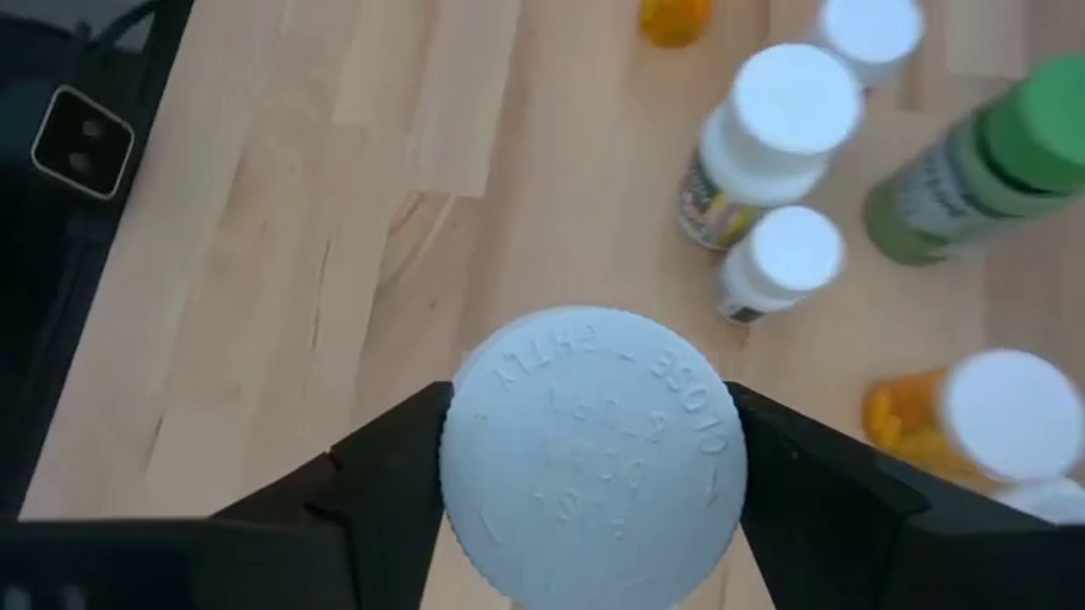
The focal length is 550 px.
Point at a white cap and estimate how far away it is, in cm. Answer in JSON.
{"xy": [1011, 417], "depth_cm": 18.6}
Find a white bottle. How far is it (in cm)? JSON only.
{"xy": [785, 261], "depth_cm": 20.1}
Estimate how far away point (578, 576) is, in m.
0.081
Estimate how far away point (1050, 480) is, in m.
0.181
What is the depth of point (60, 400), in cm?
27.1
